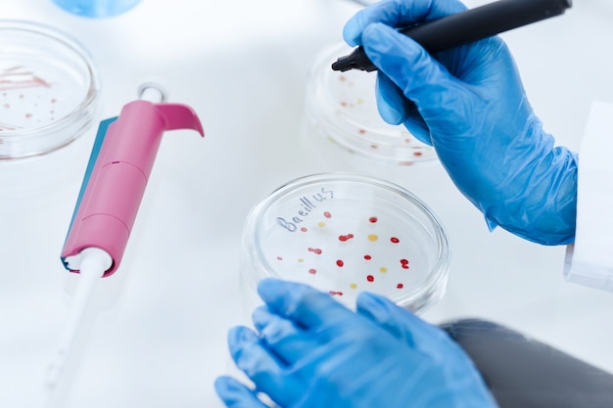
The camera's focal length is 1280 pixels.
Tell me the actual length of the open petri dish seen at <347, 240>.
0.092 metres
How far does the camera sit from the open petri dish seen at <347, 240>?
0.580 metres
